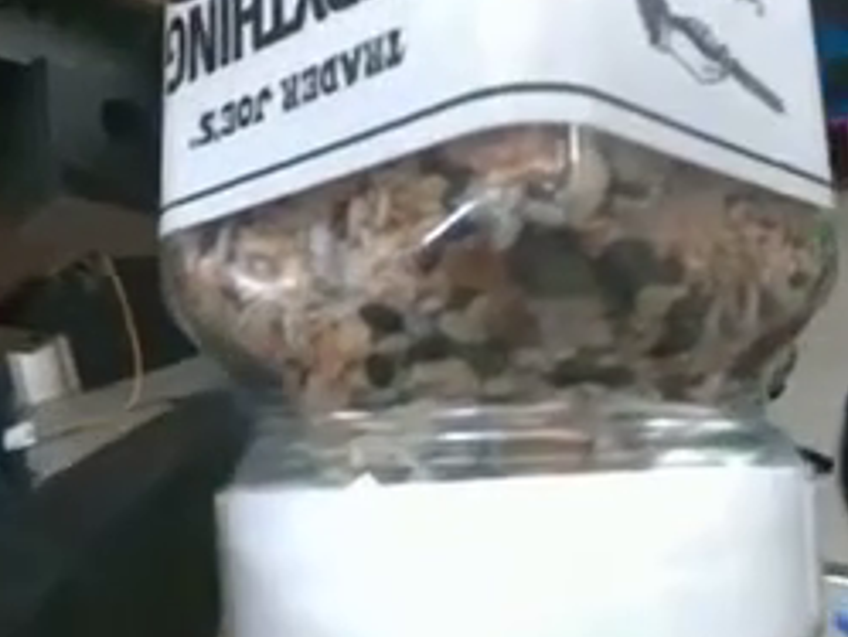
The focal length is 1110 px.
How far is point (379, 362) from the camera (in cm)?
8.1
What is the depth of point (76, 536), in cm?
7.3
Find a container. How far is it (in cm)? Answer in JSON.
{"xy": [495, 223], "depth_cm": 7.7}
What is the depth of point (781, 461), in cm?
8.0
